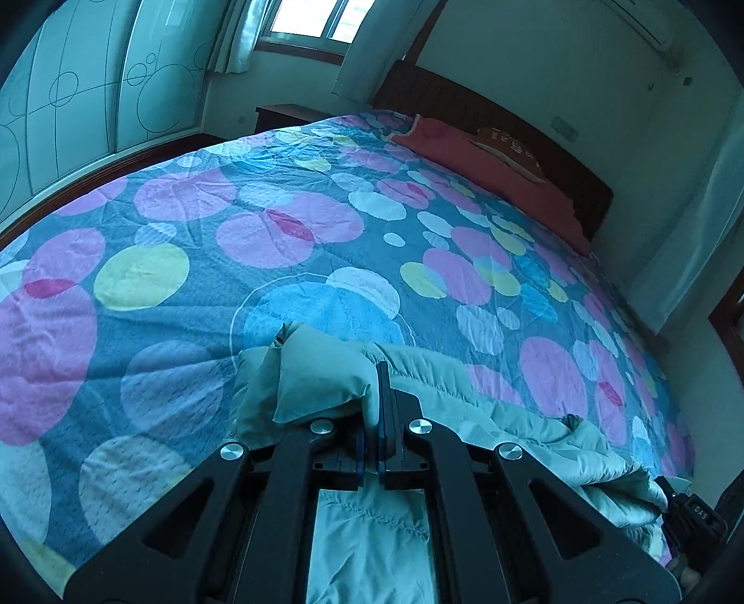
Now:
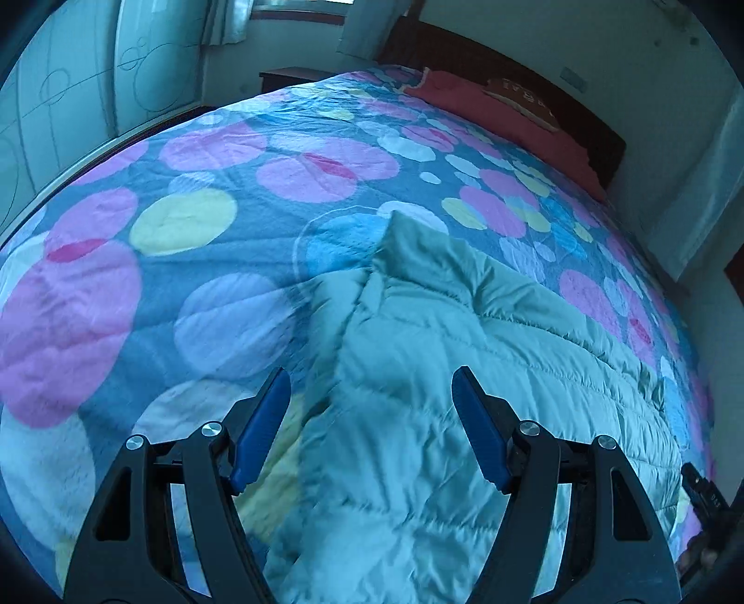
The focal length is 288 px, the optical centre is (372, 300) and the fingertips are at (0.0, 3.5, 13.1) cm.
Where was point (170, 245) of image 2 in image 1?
[126, 300]
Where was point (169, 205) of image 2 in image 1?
[132, 257]
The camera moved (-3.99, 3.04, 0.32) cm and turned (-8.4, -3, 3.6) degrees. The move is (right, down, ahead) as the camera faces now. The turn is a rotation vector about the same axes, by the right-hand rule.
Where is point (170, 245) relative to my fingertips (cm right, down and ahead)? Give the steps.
Same point in image 1: (126, 300)
Lens distortion: too large to triangulate
Estimated depth ≈ 18.3 cm
Right of the camera ≈ -16.0 cm
Down from the camera ≈ -4.4 cm
From the fingertips = (right, down, depth) - fingertips = (-16.0, -4.4, 18.3) - (0.0, 3.5, 13.1) = (-16.0, -7.9, 5.2) cm
Would the fingertips close on that exact spot? no
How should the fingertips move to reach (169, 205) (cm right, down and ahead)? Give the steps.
Same point in image 1: (132, 257)
Lens distortion: too large to triangulate
Estimated depth ≈ 20.9 cm
Right of the camera ≈ -19.0 cm
Down from the camera ≈ -8.9 cm
From the fingertips = (right, down, depth) - fingertips = (-19.0, -8.9, 20.9) - (0.0, 3.5, 13.1) = (-19.0, -12.4, 7.8) cm
Would the fingertips close on that exact spot? no
